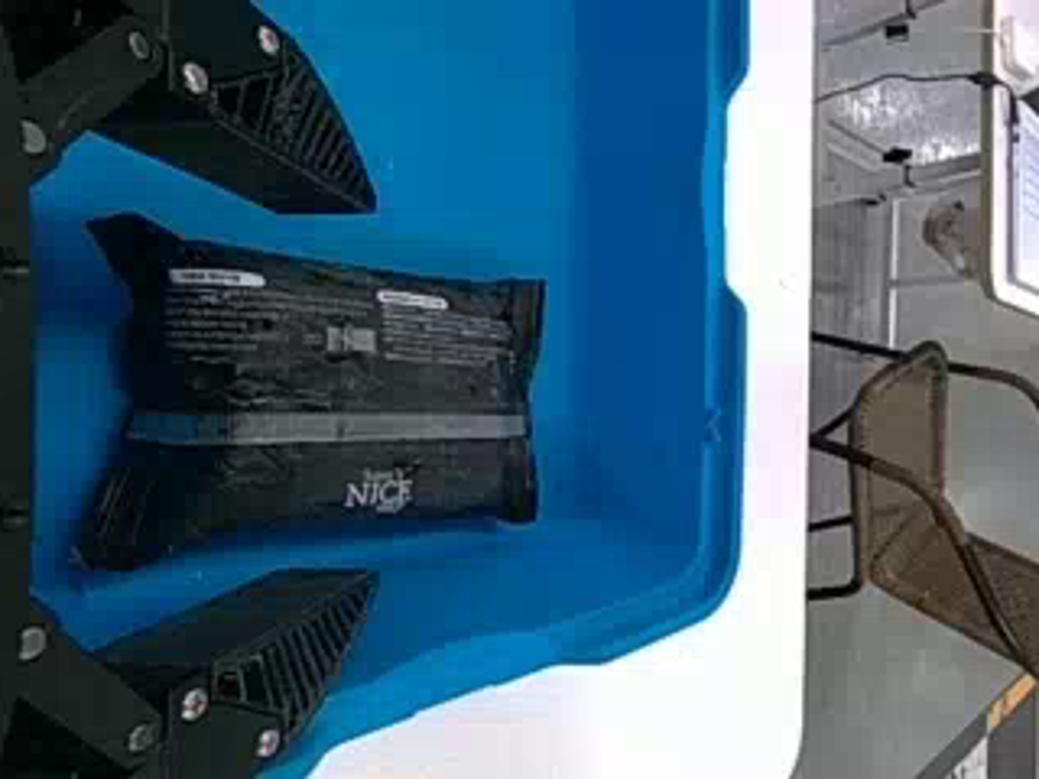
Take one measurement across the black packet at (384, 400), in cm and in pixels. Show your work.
Actual span ≈ 11.2 cm
Opposite edges: (136, 392), (528, 405)
Apparent span = √((528 − 136)² + (405 − 392)²) = 392 px
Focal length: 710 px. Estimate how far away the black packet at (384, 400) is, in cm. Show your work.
Distance from the camera = focal length × actual span / apparent span = 710 × 11.2 / 392 = 20.3 cm
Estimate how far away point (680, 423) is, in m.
0.268
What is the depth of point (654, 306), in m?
0.277
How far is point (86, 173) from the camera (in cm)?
17.8
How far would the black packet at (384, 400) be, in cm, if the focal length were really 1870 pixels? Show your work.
Distance from the camera = focal length × actual span / apparent span = 1870 × 11.2 / 392 = 53.4 cm
